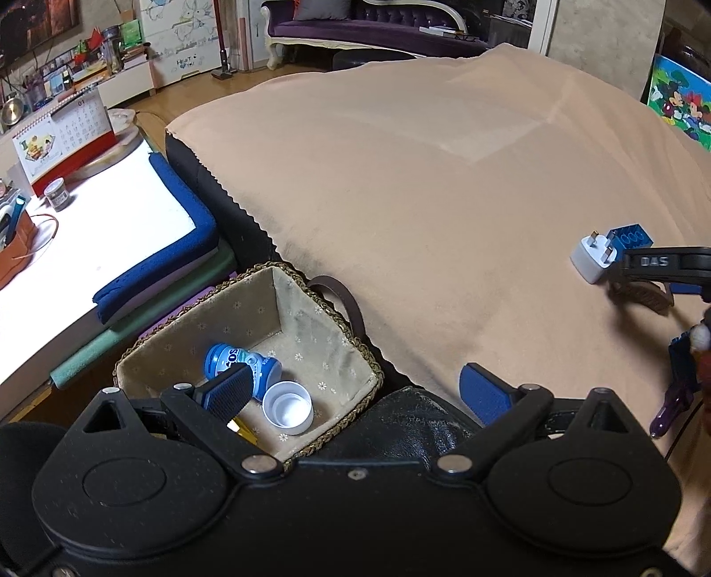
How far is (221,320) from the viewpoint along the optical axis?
0.33 meters

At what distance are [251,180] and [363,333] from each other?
0.24m

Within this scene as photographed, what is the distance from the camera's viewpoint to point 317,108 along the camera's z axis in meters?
0.50

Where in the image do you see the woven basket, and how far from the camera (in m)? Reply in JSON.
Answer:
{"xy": [310, 310], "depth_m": 0.320}

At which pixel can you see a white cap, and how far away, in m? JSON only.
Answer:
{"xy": [288, 408], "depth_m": 0.325}

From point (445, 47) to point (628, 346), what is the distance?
5.005 ft

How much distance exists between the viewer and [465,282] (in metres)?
0.27

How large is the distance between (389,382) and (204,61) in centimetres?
278.3

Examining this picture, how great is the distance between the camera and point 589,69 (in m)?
0.64

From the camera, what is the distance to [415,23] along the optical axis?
5.084 feet

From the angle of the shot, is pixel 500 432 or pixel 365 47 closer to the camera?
pixel 500 432

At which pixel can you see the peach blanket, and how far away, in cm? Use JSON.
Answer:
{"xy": [444, 187], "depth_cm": 33.9}

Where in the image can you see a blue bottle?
(242, 360)

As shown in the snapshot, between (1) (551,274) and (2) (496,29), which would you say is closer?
(1) (551,274)

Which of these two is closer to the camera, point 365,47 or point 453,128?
point 453,128

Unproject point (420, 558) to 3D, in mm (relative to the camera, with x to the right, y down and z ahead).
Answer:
(9, 41, 37)

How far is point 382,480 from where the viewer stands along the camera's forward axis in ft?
0.18

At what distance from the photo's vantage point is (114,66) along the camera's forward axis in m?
1.42

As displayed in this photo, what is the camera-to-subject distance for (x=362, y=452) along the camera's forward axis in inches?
8.49

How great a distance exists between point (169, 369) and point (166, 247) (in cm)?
17.7

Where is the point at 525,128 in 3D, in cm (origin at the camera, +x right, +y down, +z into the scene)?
(27.3, -26.4, 44.5)
